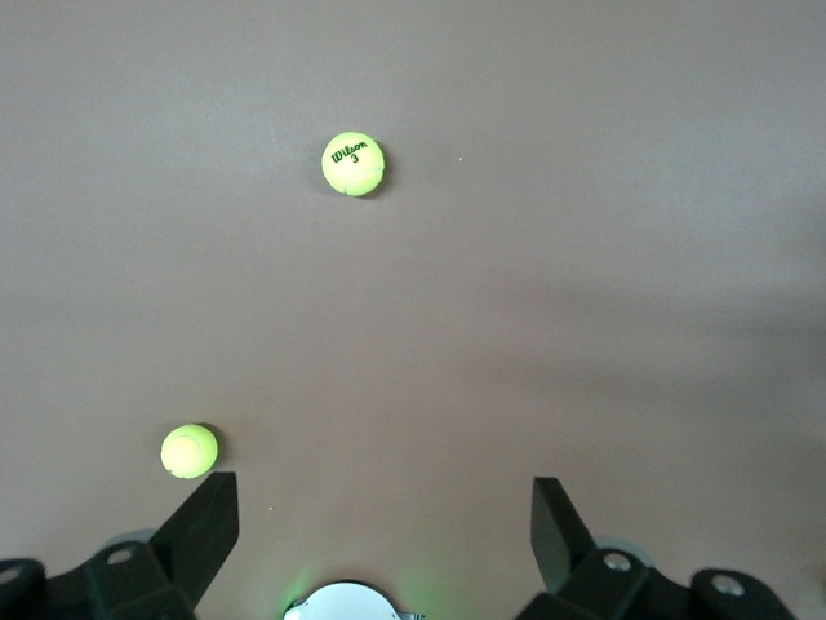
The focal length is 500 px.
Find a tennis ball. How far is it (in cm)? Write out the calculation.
Position in the image: (354, 158)
Endpoints: (353, 132), (353, 195)
Span in the image = 195 - 132 = 63 px
Real span ≈ 6.7 cm
Distance = focal length · real span / span in the image = 500 · 6.7 / 63 = 53.2 cm
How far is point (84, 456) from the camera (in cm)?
69.6
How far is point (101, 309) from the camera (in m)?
0.649
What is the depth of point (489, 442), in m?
0.666
